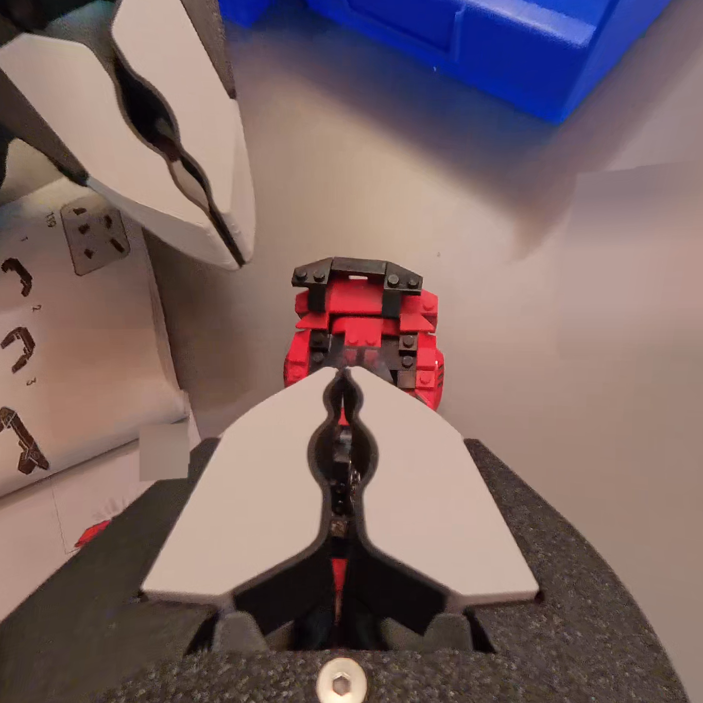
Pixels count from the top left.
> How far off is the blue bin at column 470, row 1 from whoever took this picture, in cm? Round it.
~21 cm.
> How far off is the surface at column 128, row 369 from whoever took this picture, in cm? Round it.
~21 cm.
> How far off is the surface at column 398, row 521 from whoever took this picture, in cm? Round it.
~7 cm.
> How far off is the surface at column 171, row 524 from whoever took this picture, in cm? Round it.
~7 cm.
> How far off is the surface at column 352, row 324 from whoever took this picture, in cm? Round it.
~19 cm.
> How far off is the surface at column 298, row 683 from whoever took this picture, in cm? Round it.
~5 cm.
